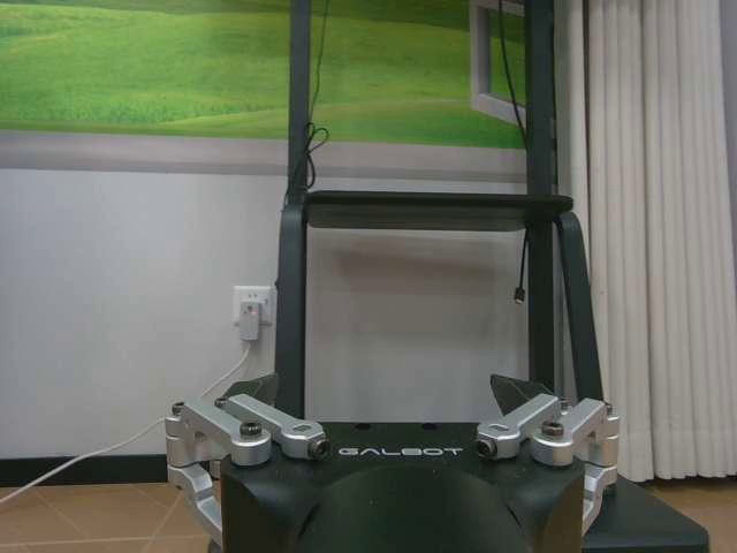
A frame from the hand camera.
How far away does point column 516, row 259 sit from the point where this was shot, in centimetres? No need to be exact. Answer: 109 centimetres, roughly.
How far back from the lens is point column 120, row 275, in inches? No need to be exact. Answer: Approximately 39 inches.
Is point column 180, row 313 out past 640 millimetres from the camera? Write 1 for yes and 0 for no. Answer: 1
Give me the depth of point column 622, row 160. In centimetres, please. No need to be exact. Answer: Point column 622, row 160 sits about 98 centimetres away.
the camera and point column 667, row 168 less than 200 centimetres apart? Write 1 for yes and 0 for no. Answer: 1
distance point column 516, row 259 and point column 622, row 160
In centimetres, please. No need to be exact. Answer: Somewhere around 31 centimetres.
